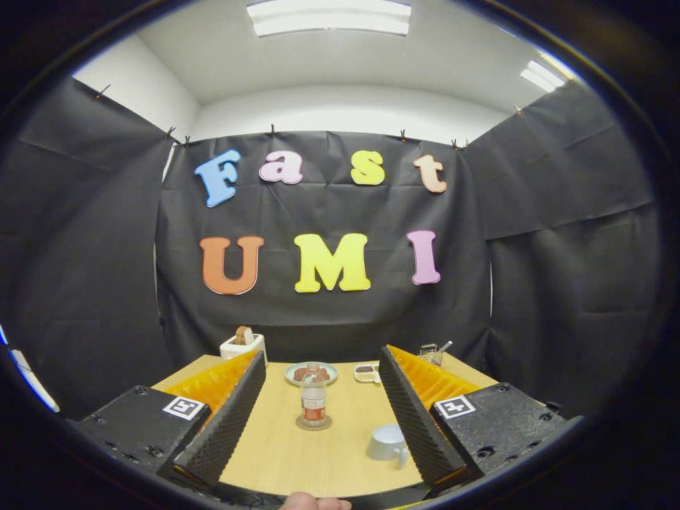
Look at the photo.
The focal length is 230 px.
**Question:** Work out whether the surface at (199,108) or the surface at (396,232) is the more distant one.
**Answer:** the surface at (199,108)

**Question:** What's the z-distance of the surface at (280,312) from the camera?
**Answer:** 39.1 in

**Question:** farther from camera: the surface at (511,232) than the surface at (145,179)? Yes or no?
**Answer:** yes

**Question:** the surface at (310,256) further than 60 in from cam
Yes or no?
**Answer:** no

**Question:** What's the camera's distance to the surface at (353,341)?
**Answer:** 39.8 in

